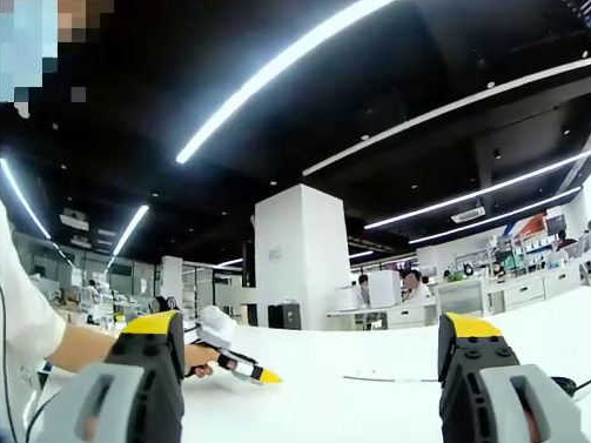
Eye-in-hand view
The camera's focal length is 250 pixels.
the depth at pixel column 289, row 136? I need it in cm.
285.2 cm
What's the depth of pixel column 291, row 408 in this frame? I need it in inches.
11.8 in
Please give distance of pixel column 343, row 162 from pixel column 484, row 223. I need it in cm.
419.7 cm
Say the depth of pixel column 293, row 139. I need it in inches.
113.5 in
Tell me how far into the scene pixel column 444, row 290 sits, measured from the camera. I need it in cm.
165.2 cm
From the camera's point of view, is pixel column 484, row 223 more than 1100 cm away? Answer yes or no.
No
